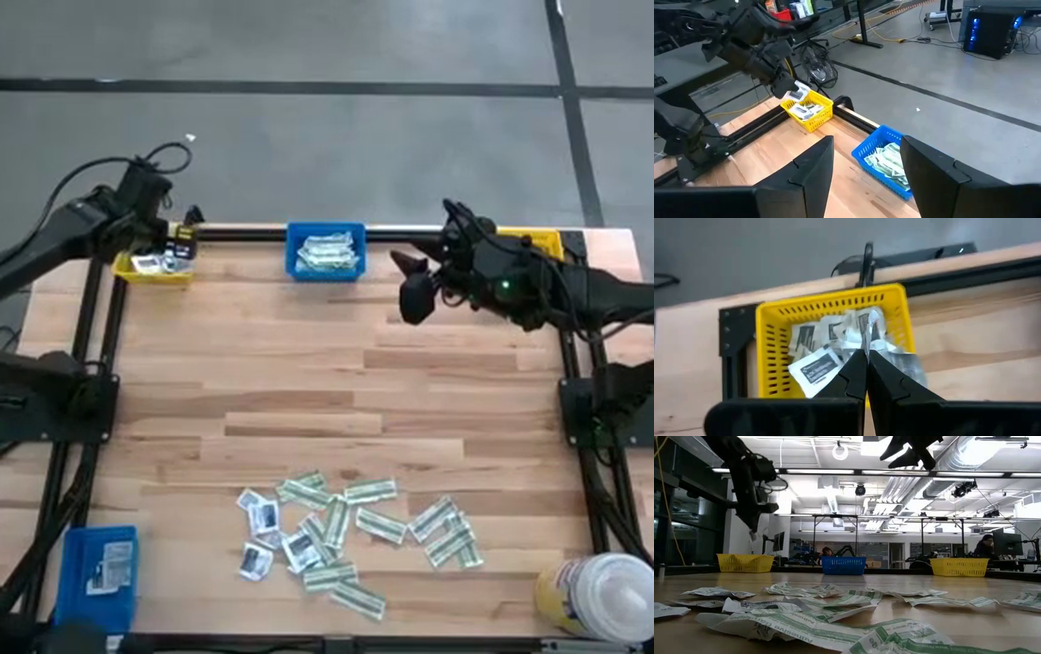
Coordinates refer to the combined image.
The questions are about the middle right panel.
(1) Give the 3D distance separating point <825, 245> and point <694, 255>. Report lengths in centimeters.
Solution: My estimate is 88.6 centimeters.
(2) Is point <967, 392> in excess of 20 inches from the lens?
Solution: no
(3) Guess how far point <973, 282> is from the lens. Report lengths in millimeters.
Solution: 237 millimeters from the camera.
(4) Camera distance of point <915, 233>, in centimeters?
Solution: About 119.6 centimeters from the camera.
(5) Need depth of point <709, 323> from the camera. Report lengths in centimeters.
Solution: About 26.4 centimeters.
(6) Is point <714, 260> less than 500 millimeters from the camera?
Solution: no
